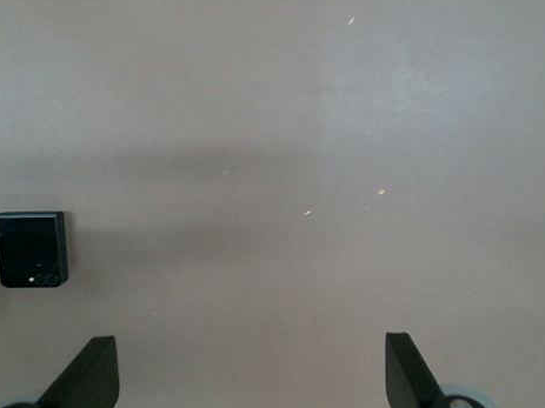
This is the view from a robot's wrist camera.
Compared with the fingertips, the black phone sits off to the side by twenty-six centimetres to the left.
From the look of it, the black phone is forty-nine centimetres from the camera.
